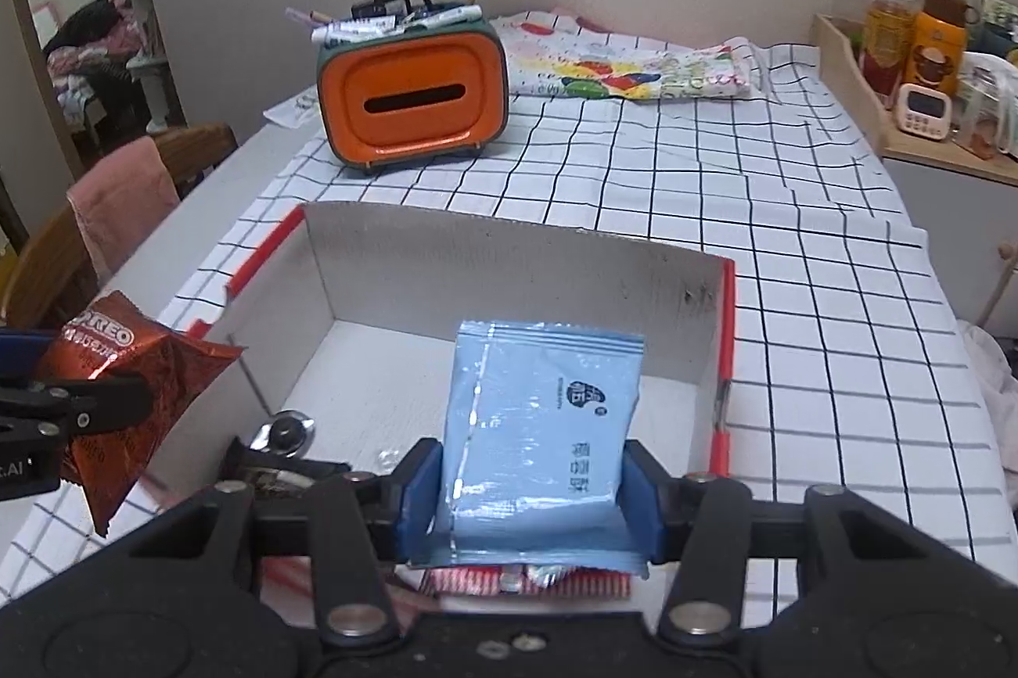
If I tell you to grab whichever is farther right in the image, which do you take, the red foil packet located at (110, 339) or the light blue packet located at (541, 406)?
The light blue packet
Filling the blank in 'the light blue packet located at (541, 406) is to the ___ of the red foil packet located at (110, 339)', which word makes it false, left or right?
Left
